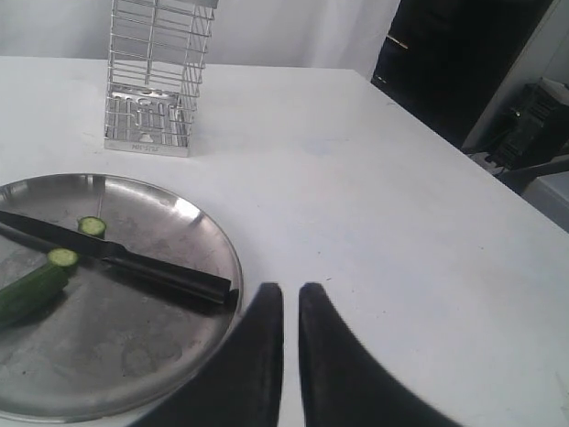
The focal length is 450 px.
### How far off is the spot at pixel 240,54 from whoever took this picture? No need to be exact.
91 centimetres

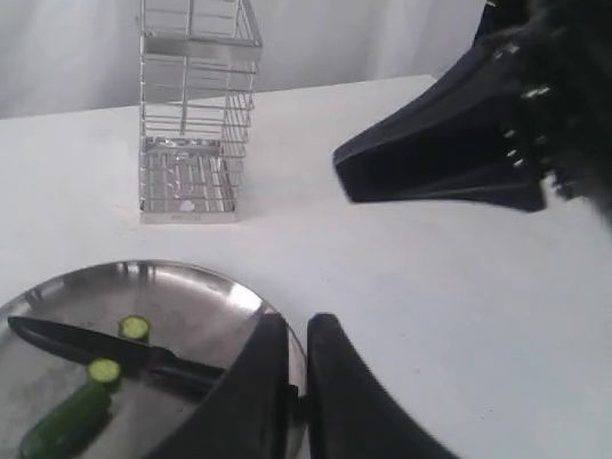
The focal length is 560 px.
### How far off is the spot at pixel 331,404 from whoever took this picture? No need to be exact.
8 centimetres

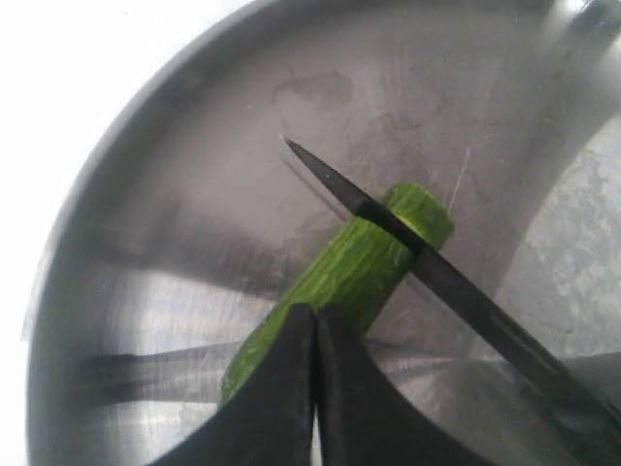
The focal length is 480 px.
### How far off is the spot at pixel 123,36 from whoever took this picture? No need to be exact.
16 centimetres

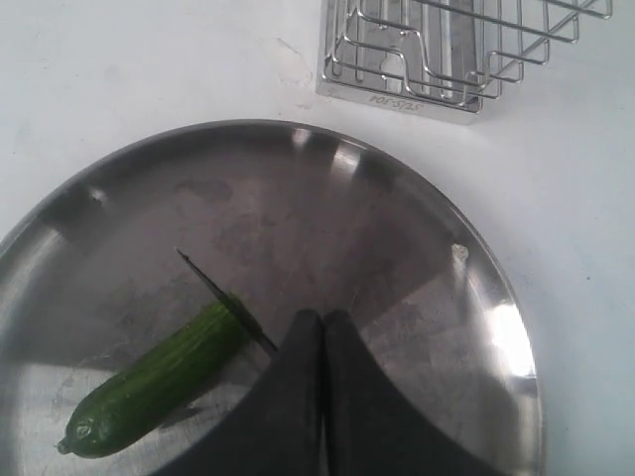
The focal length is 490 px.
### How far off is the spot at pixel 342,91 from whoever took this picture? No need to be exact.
29 centimetres

